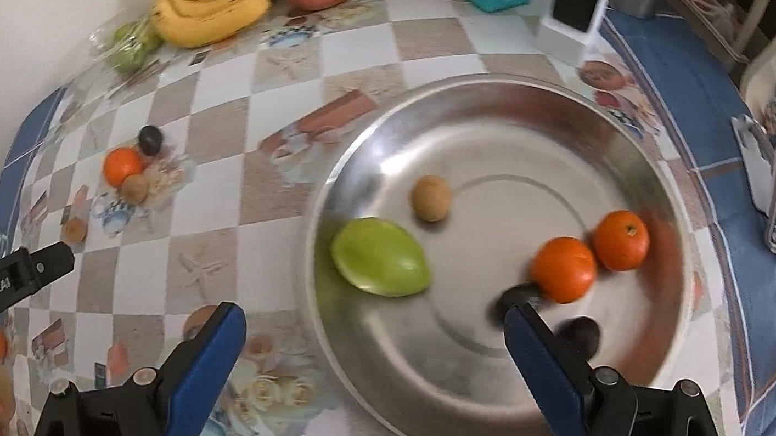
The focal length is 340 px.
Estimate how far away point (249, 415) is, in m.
0.172
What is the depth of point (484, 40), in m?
0.262
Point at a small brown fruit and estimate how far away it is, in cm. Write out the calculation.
Position in the image: (431, 197)
Edge pixels: (430, 175), (430, 223)
Apparent size = 223 - 175 = 48 px
Real size ≈ 2.8 cm
Distance = focal length × real size / apparent size = 340 × 2.8 / 48 = 19.8 cm
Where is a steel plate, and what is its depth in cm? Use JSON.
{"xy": [484, 111], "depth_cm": 21.3}
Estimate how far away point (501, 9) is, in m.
0.276
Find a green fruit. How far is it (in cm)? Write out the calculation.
Position in the image: (380, 257)
Edge pixels: (330, 247), (428, 266)
Apparent size = √((428 - 330)² + (266 - 247)²) = 100 px
Real size ≈ 5.2 cm
Distance = focal length × real size / apparent size = 340 × 5.2 / 100 = 17.7 cm
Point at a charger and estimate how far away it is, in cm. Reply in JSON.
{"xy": [575, 1], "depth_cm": 19.5}
